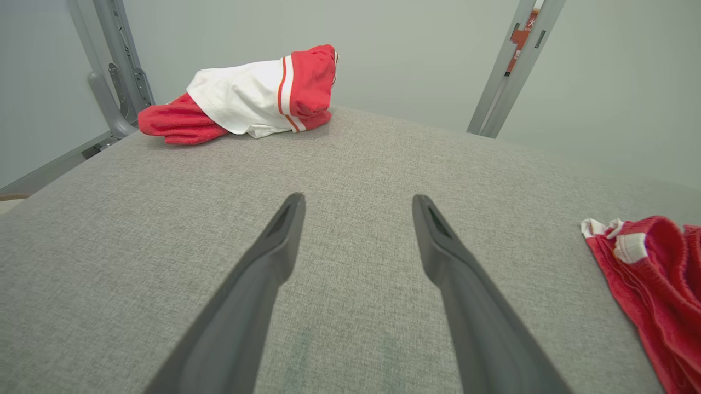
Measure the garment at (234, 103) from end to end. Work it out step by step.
Real size ≈ 21.8 cm
Opposite edges: (139, 123), (333, 84)
Size in pixels = √((333 − 139)² + (123 − 84)²) = 198 px
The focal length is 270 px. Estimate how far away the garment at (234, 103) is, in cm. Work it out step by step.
Distance from the camera = focal length × real size / size in pixels = 270 × 21.8 / 198 = 29.7 cm
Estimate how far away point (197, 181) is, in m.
0.243
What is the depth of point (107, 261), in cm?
17.6
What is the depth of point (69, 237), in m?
0.187
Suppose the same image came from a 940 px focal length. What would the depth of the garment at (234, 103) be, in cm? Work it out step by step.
Distance from the camera = focal length × real size / size in pixels = 940 × 21.8 / 198 = 103.5 cm
